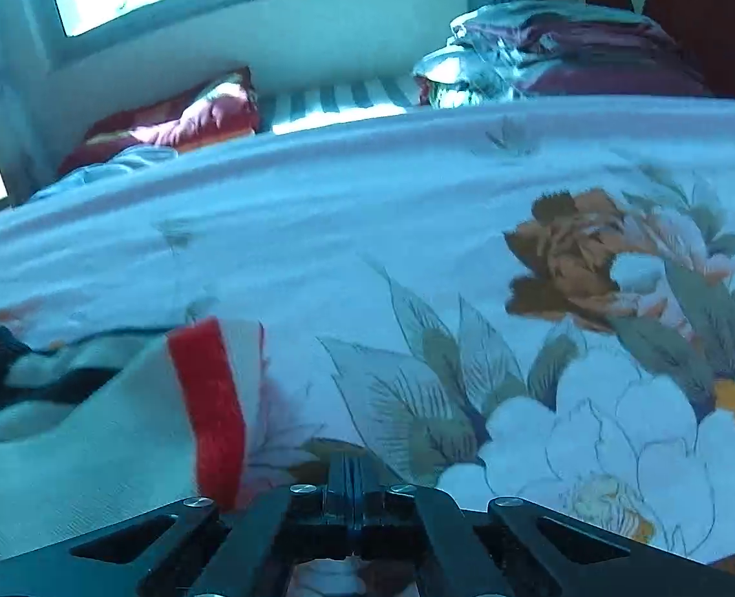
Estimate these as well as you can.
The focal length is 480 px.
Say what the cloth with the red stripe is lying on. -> The floral sheet
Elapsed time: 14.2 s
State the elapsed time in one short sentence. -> The elapsed time is 14.2 s.
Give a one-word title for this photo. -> Bedroom
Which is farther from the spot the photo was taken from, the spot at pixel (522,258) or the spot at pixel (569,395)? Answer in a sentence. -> In this photo, of the spot at pixel (522,258) and the spot at pixel (569,395), the more distant one is the spot at pixel (522,258).
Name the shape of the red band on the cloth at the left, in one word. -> Rectangular
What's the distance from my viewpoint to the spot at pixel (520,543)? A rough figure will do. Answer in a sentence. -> The image puts the spot at pixel (520,543) at a depth of 0.07 m.
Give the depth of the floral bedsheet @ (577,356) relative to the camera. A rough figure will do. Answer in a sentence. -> Along the camera's viewing axis, the floral bedsheet @ (577,356) is 0.18 m out.
